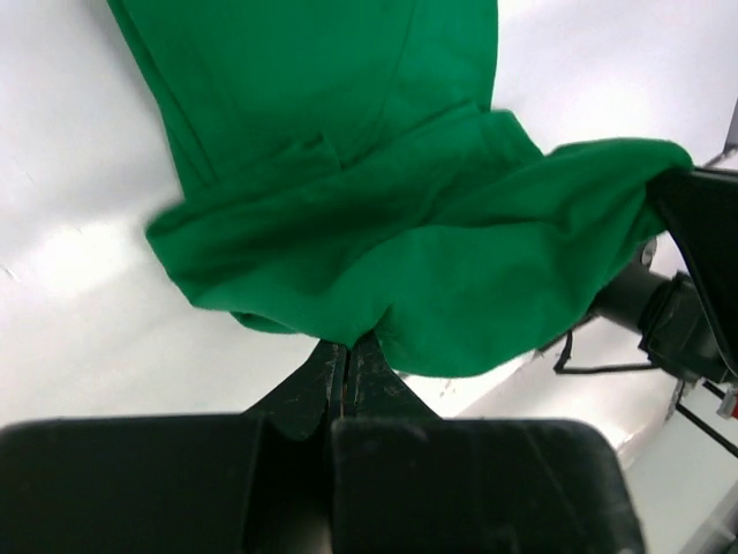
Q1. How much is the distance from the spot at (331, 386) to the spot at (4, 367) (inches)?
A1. Approximately 7.2 inches.

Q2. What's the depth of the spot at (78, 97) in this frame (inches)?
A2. Around 6.8 inches.

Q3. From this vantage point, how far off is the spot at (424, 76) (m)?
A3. About 0.247 metres.

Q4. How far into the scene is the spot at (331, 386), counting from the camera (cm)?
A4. Maybe 9.3 centimetres.

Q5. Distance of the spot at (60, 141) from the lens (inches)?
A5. About 6.8 inches from the camera.

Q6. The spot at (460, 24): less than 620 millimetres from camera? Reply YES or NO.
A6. YES

